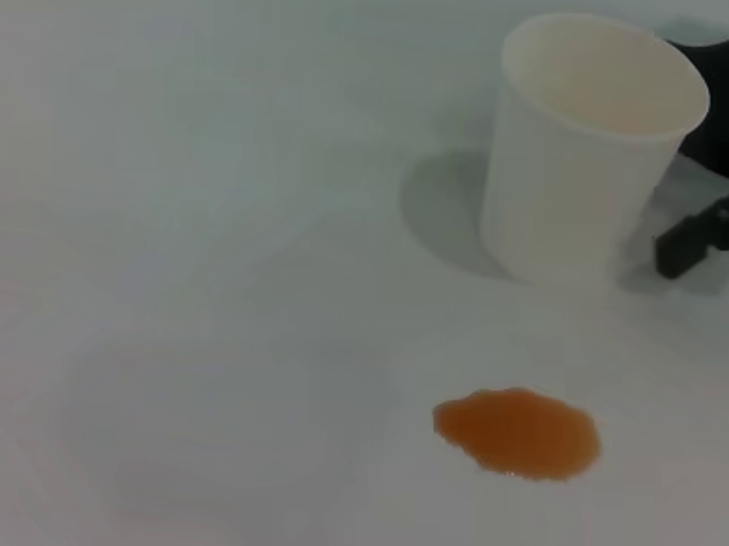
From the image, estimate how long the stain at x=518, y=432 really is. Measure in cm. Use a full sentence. The estimated length of the stain at x=518, y=432 is 5.5 centimeters.
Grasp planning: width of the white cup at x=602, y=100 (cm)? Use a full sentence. The white cup at x=602, y=100 measures 5.9 centimeters across.
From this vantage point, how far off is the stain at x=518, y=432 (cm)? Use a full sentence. The distance between the lens and the stain at x=518, y=432 is 36.7 centimeters.
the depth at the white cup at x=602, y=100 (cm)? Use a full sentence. The distance from the camera to the white cup at x=602, y=100 is 41.9 centimeters.
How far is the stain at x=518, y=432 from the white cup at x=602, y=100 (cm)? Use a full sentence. A straight line from the stain at x=518, y=432 to the white cup at x=602, y=100 would be 12.8 centimeters long.
